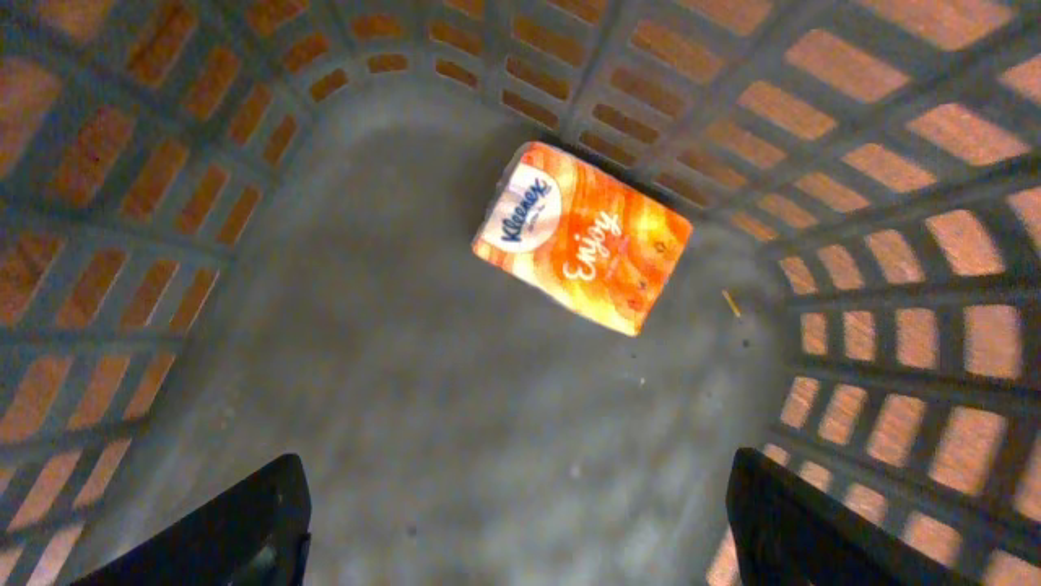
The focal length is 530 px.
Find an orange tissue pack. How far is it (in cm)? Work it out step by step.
Pixel: (581, 236)
Endpoints: (497, 190), (664, 284)
Apparent size = sqrt((664 - 497)^2 + (284 - 190)^2) = 192 px
Actual size ≈ 9.4 cm
Depth = focal length * actual size / apparent size = 530 * 9.4 / 192 = 25.9 cm
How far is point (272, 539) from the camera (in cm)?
8.2
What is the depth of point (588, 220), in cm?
25.7
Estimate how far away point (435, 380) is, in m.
0.268
